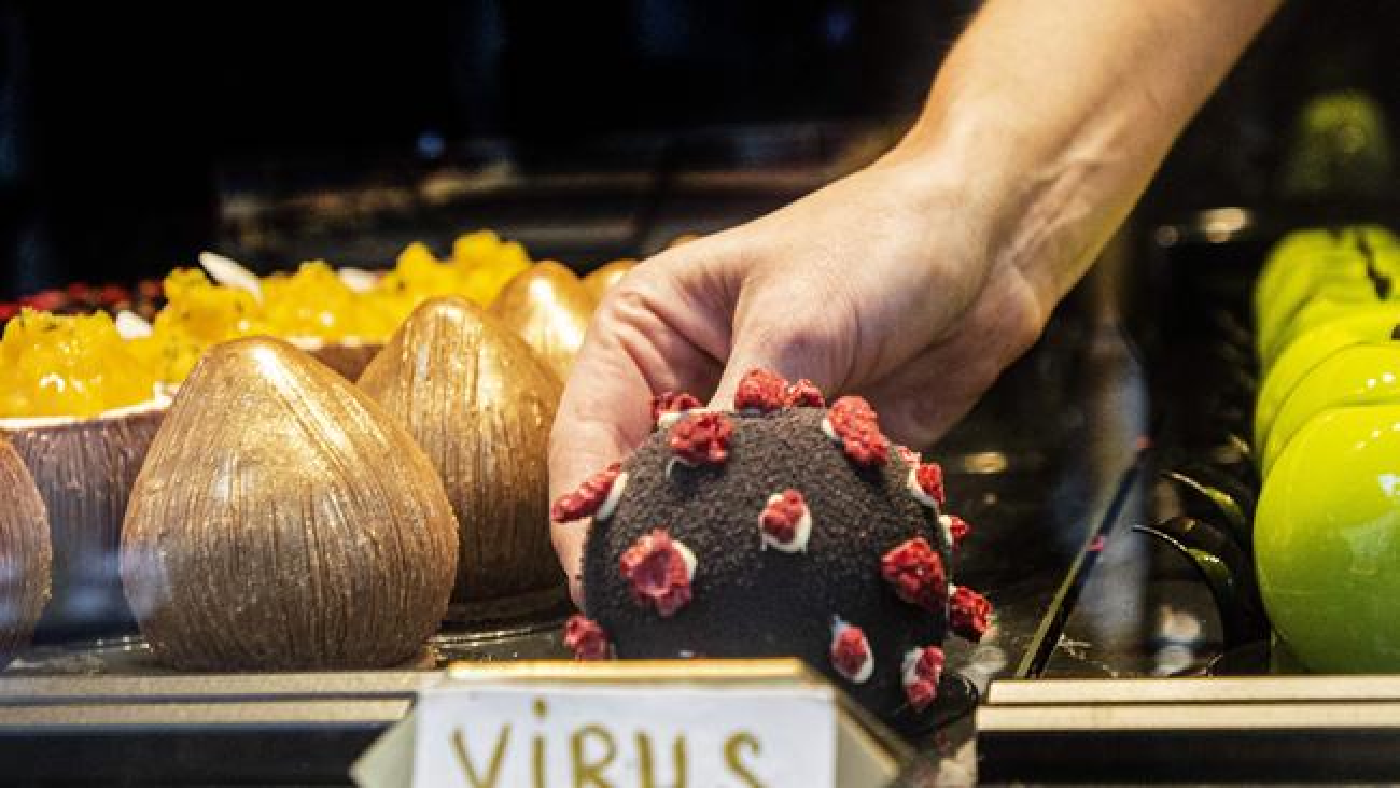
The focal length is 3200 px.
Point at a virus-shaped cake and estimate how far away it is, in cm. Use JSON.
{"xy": [776, 547], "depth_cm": 53.8}
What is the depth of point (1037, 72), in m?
0.765
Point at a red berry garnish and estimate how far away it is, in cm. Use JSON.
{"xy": [658, 571], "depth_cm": 54.0}
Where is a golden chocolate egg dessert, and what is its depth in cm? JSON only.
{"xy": [285, 524], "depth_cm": 60.4}
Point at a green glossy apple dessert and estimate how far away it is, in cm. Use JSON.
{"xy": [1314, 270], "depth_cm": 88.4}
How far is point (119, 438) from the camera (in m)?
0.678
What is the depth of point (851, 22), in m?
1.011
